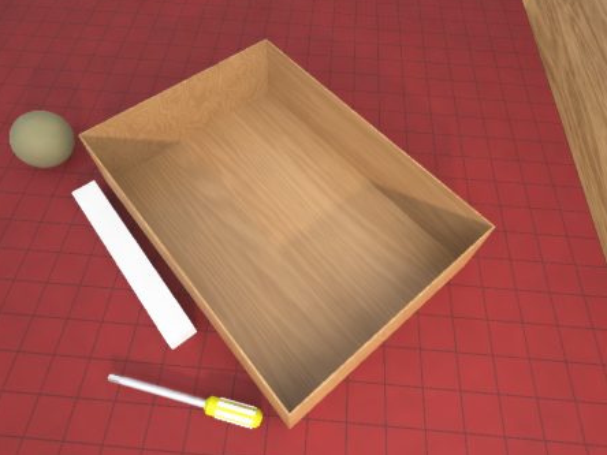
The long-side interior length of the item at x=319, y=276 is 289 mm.
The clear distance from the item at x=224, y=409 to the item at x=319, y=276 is 9 mm.
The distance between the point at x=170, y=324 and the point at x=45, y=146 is 214 mm.
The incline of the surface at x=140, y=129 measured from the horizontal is 90°.
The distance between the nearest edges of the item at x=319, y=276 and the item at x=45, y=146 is 42 mm.
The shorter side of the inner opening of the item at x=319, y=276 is 205 mm.
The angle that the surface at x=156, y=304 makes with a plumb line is 90°.
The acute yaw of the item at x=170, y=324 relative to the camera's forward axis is 42°.
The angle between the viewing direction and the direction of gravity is 29°.
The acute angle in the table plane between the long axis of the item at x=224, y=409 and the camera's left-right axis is 14°.
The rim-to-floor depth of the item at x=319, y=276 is 72 mm.
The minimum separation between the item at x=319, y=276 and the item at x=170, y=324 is 10 mm.
